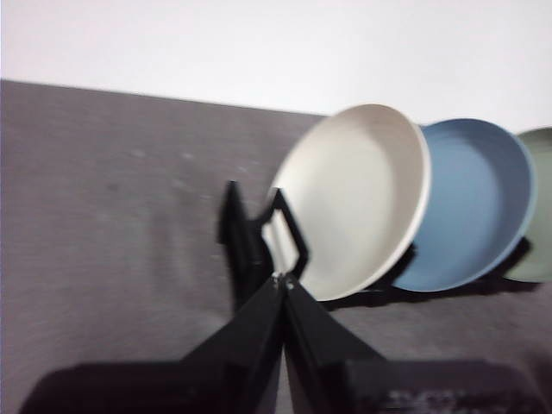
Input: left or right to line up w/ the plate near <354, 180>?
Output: right
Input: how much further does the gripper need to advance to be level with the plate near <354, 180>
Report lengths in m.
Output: 0.275 metres
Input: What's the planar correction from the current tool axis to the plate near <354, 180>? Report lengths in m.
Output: 0.074 metres right and 0.044 metres down
